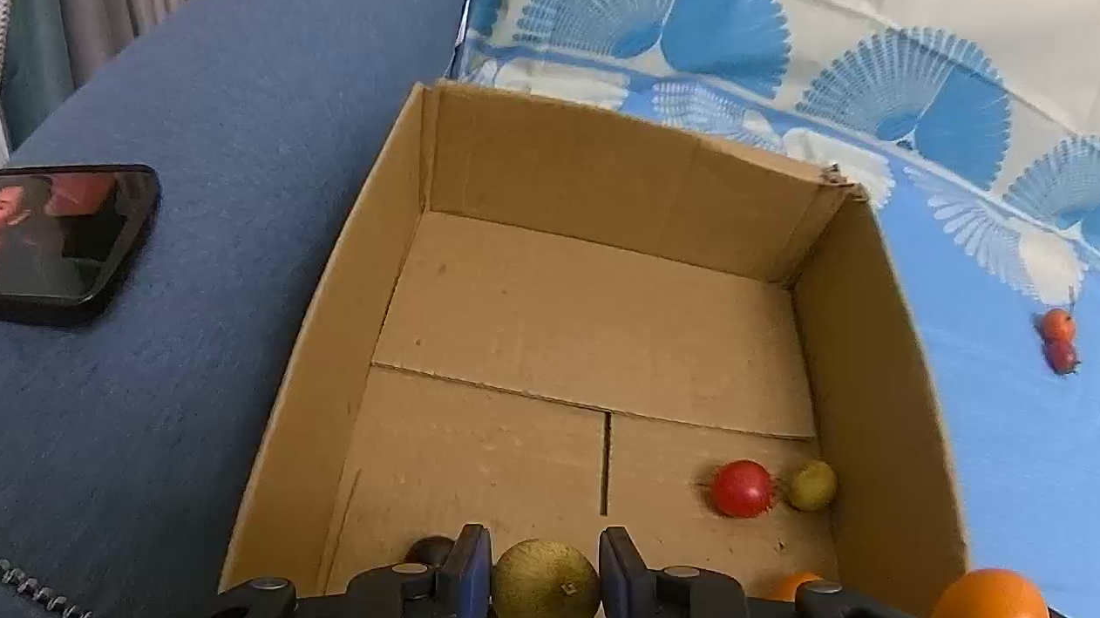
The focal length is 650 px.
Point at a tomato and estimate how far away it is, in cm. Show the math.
Pixel: (743, 492)
Edge pixels: (742, 460), (742, 517)
Apparent size = 517 - 460 = 57 px
True size ≈ 2.9 cm
Depth = focal length × true size / apparent size = 650 × 2.9 / 57 = 33.1 cm
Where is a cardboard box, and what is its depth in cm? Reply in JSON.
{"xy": [564, 311], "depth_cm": 38.9}
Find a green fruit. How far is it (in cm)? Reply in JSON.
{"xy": [545, 587], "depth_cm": 12.3}
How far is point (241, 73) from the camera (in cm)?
29.1
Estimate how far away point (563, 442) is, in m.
0.342
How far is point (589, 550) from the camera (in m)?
0.307
